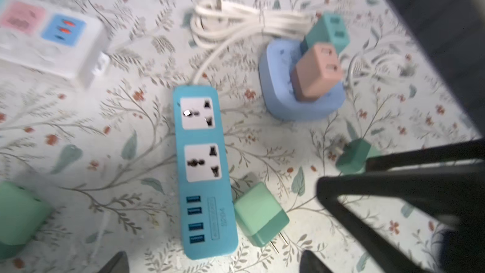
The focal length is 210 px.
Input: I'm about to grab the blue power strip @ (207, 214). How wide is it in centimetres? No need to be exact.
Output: approx. 5 centimeters
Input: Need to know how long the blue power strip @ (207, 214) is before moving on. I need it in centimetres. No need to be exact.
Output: approx. 16 centimeters
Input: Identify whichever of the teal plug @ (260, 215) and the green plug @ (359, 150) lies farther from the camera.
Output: the green plug
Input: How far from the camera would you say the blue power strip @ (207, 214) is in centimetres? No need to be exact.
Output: approx. 19 centimeters
